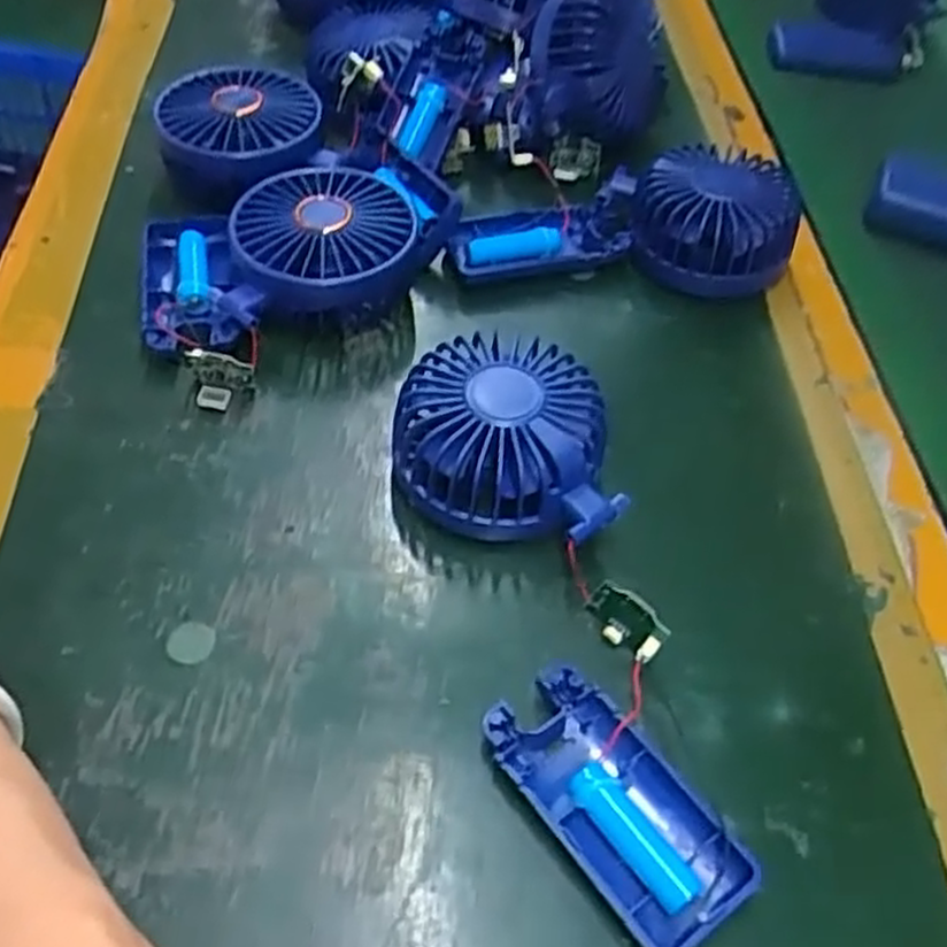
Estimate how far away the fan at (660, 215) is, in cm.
47.4
